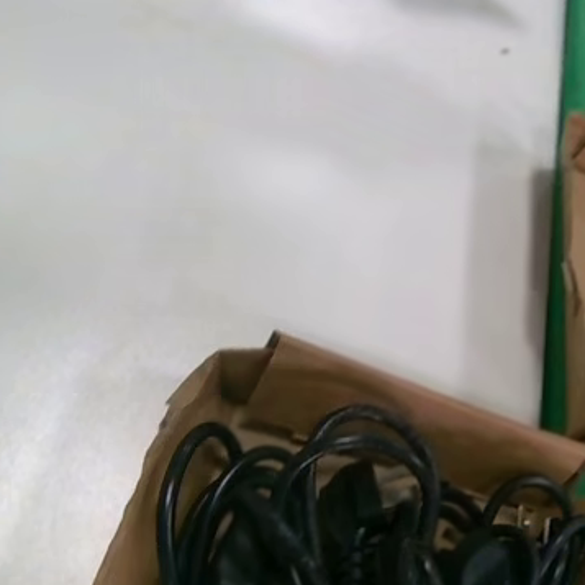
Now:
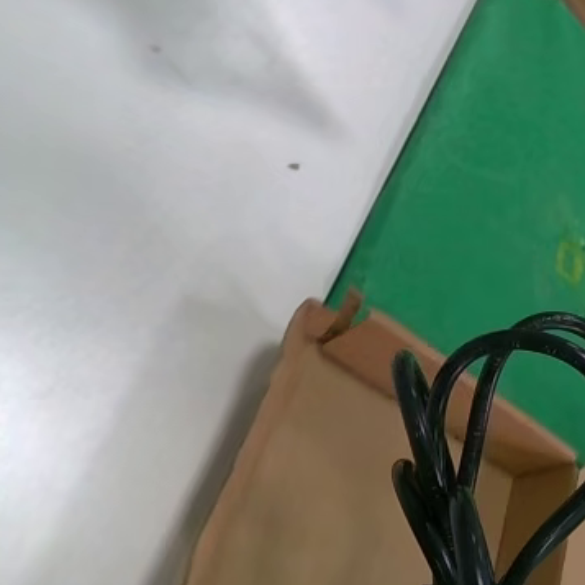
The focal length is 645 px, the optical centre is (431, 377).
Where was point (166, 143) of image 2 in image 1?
[428, 50]
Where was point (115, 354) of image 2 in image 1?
[456, 183]
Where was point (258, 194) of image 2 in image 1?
[491, 73]
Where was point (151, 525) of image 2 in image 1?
[516, 282]
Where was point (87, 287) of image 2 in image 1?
[425, 145]
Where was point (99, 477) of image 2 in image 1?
[477, 256]
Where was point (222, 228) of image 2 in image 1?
[480, 99]
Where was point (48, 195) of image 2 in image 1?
[382, 94]
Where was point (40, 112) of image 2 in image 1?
[357, 45]
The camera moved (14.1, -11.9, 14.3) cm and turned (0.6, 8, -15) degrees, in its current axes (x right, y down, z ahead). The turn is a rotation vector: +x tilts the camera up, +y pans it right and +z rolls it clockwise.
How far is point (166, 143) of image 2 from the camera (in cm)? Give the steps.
Match in image 1: (428, 50)
Lens distortion: small
Without the rotation = (428, 50) rotated by (-0.6, -8, 15) degrees = (423, 57)
Shift in x = 423 - 166 = 257 px
Pixels from centre = 423 - 431 = -8 px
Depth = (focal length · move right - pixels from centre · move ahead) / shift = (645 · 14.1 - (-8) · 14.3) / 257 = (9094.5 - (-114.4)) / 257 = 9208.9 / 257 = 35.8 cm
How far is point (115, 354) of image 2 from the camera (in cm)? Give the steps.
Match in image 1: (456, 183)
Lens distortion: small
Without the rotation = (456, 183) rotated by (-0.6, -8, 15) degrees = (415, 192)
Shift in x = 415 - 115 = 300 px
Pixels from centre = 415 - 431 = -16 px
Depth = (focal length · move right - pixels from centre · move ahead) / shift = (645 · 14.1 - (-16) · 14.3) / 300 = (9094.5 - (-228.8)) / 300 = 9323.3 / 300 = 31.1 cm
